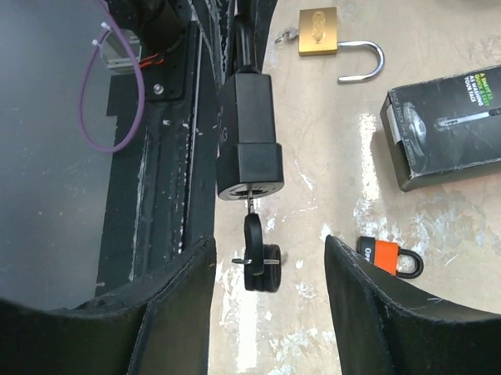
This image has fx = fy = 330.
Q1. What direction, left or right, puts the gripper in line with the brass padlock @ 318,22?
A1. Hmm, right.

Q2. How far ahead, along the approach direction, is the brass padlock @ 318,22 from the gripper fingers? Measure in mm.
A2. Approx. 380 mm.

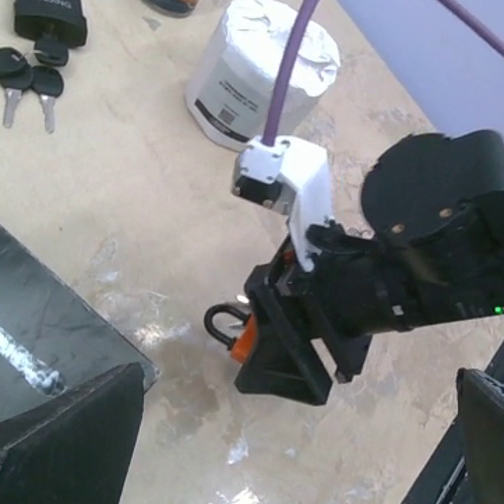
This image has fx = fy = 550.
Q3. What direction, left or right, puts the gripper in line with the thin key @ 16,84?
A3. Hmm, left.

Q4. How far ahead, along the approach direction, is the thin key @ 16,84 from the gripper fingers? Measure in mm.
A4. Approx. 334 mm.

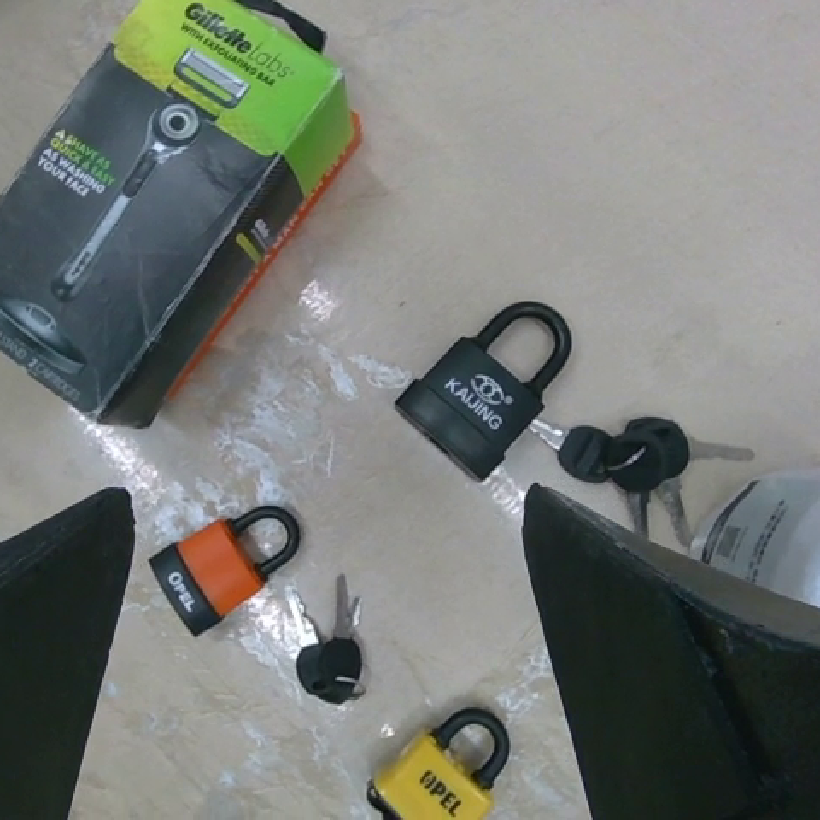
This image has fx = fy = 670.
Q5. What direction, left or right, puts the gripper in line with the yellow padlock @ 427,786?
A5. Hmm, right.

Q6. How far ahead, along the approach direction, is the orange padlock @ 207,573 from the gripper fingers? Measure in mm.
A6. Approx. 71 mm.

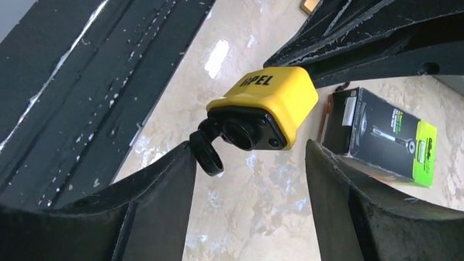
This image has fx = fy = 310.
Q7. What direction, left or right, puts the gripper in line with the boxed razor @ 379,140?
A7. Hmm, right.

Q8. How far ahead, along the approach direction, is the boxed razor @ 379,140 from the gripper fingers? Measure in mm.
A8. Approx. 152 mm.

